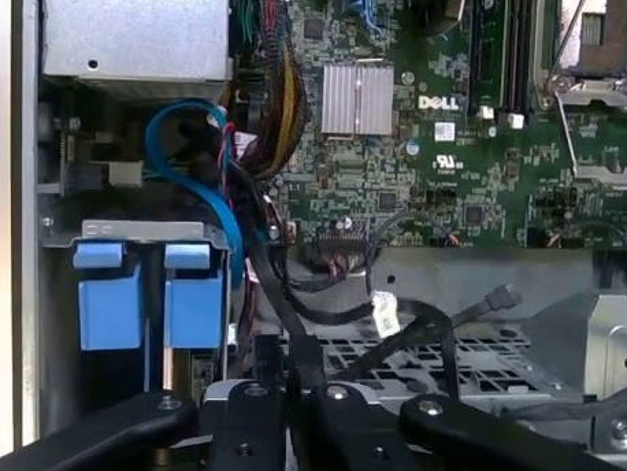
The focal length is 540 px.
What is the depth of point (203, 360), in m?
0.208
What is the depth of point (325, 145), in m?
0.334
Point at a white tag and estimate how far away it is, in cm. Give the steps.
Pixel: (384, 301)
Opposite edges: (382, 292), (388, 336)
Size in the image = √((388 - 382)² + (336 - 292)²) = 44 px
True size ≈ 2.0 cm
Distance from the camera = focal length × true size / size in the image = 540 × 2.0 / 44 = 24.5 cm
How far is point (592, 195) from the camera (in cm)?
35.1
